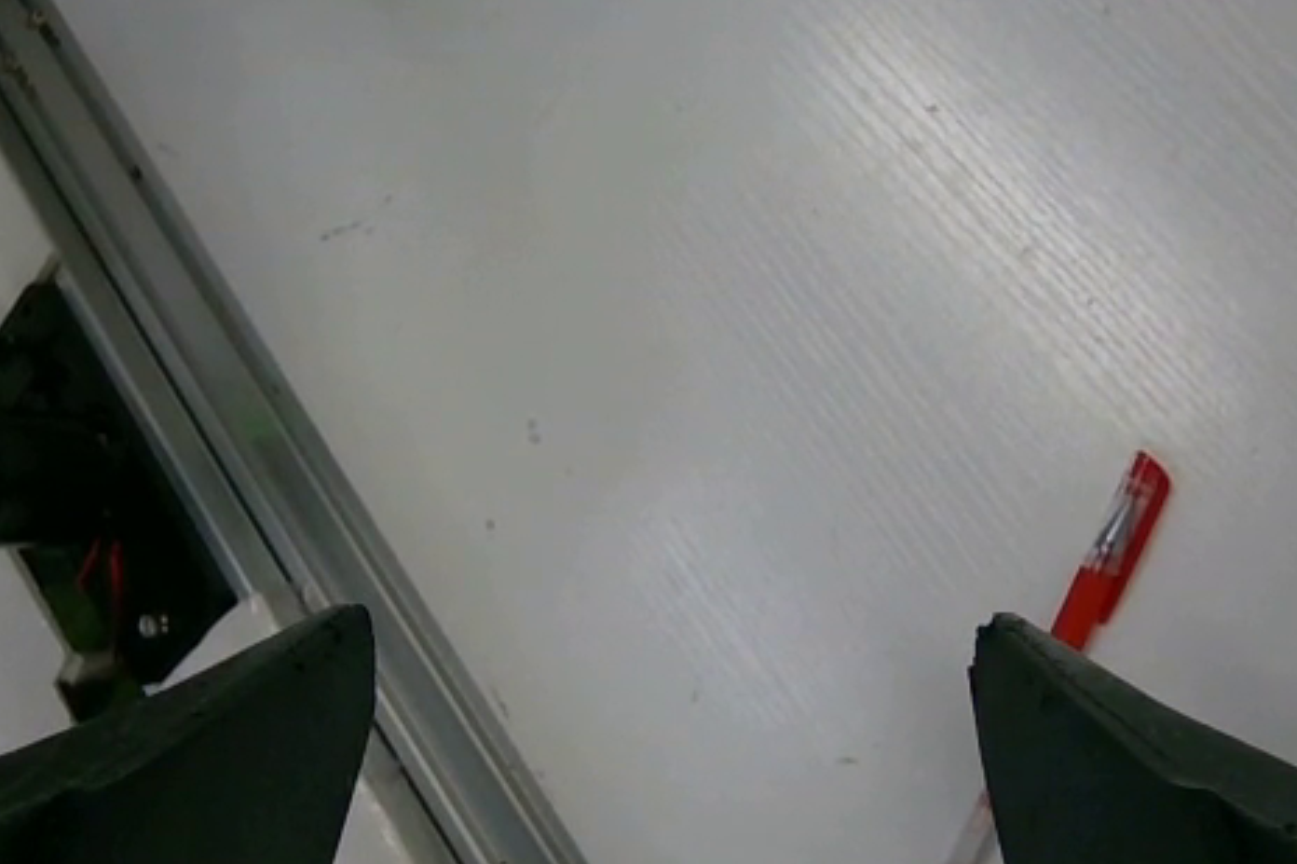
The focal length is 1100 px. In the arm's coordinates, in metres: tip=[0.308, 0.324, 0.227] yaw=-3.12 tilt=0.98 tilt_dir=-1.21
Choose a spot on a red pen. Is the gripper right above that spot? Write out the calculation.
Red pen: at (1119, 543)
Spot straight below the gripper: (999, 571)
Error right in the picture ≈ 0.035 m
Error up in the picture ≈ 0.009 m
Picture right, in the arm's axes = (cos(yaw), sin(yaw)) = (cos(-3.12), sin(-3.12)) = (-1.000, -0.022)
Picture up, in the arm's axes = (-sin(yaw), cos(yaw)) = (0.022, -1.000)
Move = error right · picture right + error up · picture up = 0.035 · (-1.000, -0.022) + 0.009 · (0.022, -1.000) = (-0.035, -0.010) m
Target = tip + move = (0.308, 0.324) + (-0.035, -0.010) = (0.273, 0.314) m
Distance to move = √((-0.035)² + (-0.010)²) = 0.036 m
Lined up (within 0.02 m)? 0.036 ≥ 0.02, so no
